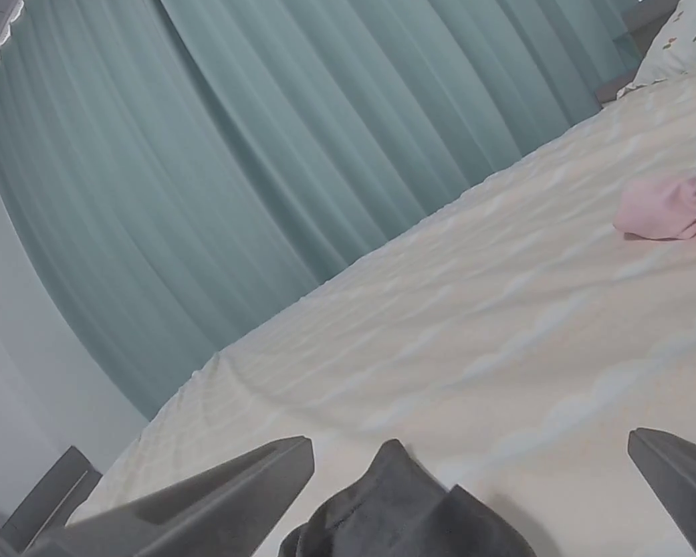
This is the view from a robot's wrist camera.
1. If I'm looking through this camera, how far away is the spot at (295, 537) in inches? Answer in a sentence.
The spot at (295, 537) appears at a camera distance of 6 inches.
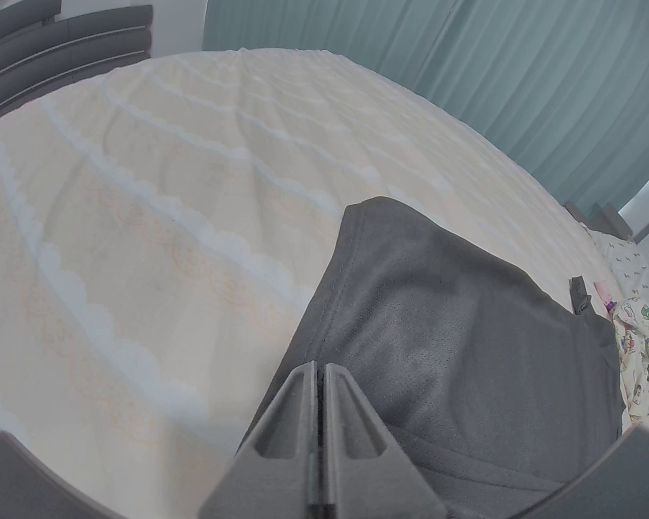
2. If I'm looking through this camera, how far away is the spot at (186, 422) in inches? Answer in a sentence.
The spot at (186, 422) appears at a camera distance of 3 inches.
